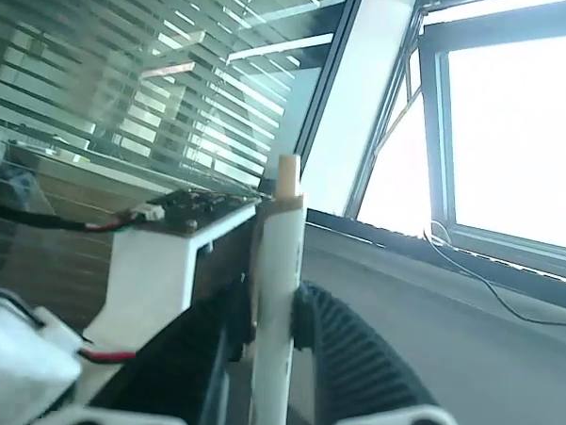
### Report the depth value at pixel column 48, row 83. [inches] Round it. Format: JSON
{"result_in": 22}

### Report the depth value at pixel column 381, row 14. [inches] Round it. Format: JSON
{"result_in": 28}

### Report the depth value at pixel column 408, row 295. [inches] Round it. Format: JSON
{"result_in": 21}

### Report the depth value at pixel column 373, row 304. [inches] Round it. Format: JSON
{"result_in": 23}

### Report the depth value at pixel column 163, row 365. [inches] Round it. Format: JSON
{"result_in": 4}

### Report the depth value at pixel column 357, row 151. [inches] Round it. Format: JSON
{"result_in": 30}

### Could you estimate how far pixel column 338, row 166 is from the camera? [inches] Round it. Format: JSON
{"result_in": 29}

